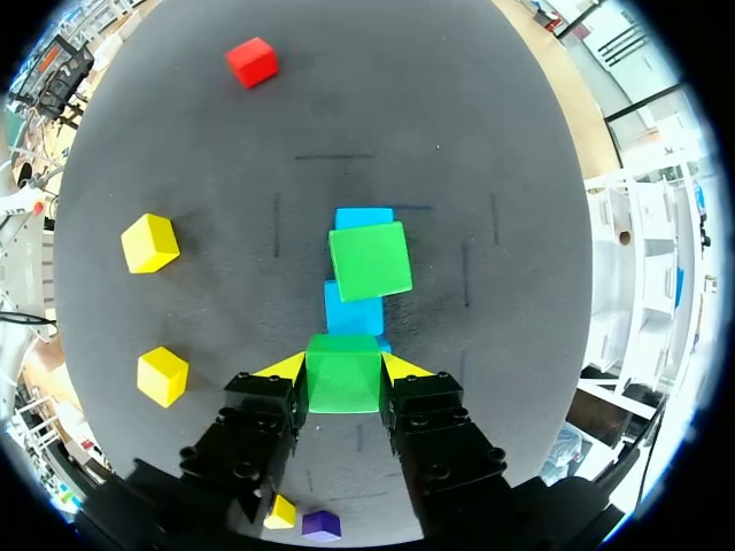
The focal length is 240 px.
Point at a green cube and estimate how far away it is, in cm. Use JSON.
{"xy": [369, 253], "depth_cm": 9.6}
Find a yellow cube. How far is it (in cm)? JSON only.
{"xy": [149, 240], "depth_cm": 11.1}
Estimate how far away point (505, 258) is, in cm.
16.4
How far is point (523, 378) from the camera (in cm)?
16.8
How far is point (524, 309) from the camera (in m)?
0.167
